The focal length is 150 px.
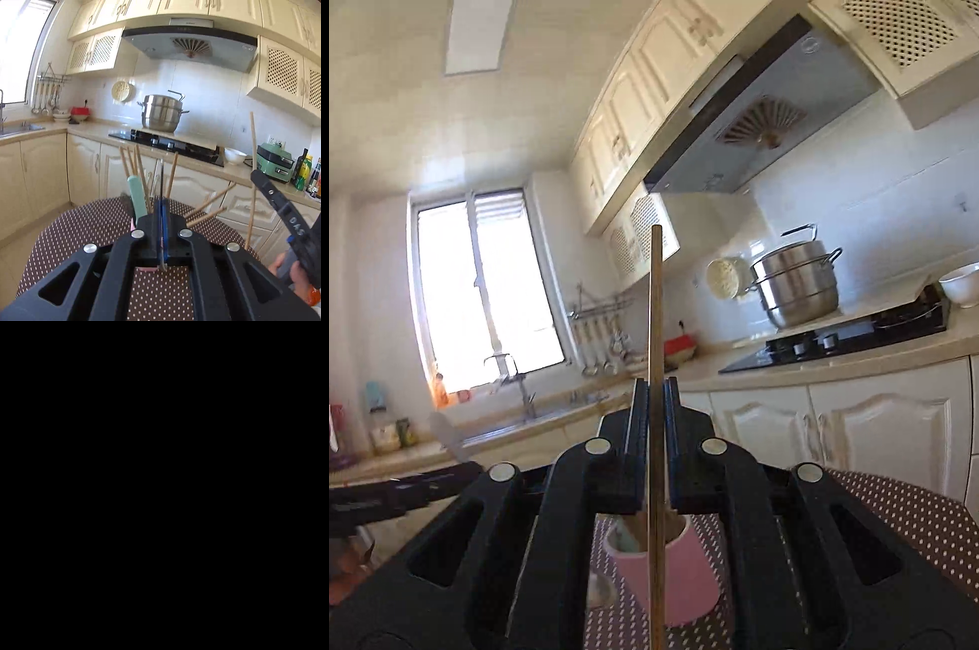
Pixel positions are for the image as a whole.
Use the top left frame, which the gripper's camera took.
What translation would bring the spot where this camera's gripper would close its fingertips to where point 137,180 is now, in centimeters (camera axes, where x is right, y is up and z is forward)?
(-3.7, 0.6, 12.3)

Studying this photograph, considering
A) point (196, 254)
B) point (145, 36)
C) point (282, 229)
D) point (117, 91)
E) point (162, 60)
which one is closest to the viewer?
point (196, 254)

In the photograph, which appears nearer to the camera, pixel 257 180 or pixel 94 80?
pixel 257 180

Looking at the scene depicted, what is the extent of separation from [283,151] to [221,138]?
0.570 meters

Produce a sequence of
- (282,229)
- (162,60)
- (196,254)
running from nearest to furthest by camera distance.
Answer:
(196,254) < (282,229) < (162,60)

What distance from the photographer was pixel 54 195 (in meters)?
1.064

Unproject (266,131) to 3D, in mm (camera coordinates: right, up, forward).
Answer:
(897, 256, 1049)

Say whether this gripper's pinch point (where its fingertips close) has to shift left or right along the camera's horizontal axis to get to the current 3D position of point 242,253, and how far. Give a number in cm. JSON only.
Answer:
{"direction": "right", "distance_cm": 4.3}

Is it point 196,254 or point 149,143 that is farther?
point 149,143

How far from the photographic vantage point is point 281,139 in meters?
1.005

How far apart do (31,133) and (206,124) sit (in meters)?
1.368

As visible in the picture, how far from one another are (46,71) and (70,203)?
4.649 ft

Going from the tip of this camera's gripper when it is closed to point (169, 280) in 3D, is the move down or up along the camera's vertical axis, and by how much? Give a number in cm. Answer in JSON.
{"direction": "down", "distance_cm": 20.3}

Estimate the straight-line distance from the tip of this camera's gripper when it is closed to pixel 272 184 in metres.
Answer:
0.141

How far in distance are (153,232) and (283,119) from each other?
1437 millimetres

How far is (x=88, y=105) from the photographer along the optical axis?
5.403 feet

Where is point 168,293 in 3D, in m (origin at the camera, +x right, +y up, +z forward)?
(0.015, -0.251, 0.205)

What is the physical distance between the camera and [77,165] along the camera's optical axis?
110.3 centimetres

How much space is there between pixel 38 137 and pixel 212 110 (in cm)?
137.6

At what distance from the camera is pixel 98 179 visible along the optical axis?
103.8cm

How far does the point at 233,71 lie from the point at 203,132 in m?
0.630

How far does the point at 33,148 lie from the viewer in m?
0.789

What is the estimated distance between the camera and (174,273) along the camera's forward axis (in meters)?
0.256

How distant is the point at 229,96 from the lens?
1.103 metres

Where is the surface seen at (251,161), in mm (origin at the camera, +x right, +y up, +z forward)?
(745, 2, 1085)

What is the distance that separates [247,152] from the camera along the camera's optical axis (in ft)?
3.782
